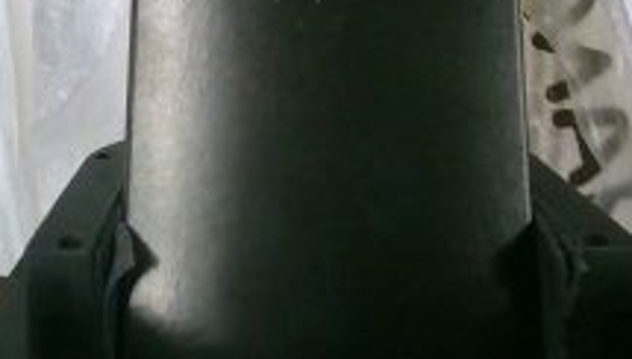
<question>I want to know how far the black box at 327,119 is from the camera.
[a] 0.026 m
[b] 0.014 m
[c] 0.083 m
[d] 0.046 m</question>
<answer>[c]</answer>
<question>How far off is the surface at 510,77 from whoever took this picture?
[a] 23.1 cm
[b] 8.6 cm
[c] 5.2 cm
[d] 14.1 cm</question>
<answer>[b]</answer>
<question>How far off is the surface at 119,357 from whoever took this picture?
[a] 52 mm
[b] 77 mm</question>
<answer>[b]</answer>
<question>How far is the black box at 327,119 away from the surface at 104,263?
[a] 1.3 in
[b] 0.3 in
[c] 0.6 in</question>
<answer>[a]</answer>
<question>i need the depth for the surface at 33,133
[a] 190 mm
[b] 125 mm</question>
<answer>[a]</answer>
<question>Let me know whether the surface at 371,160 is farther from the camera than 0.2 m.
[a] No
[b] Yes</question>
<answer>[a]</answer>
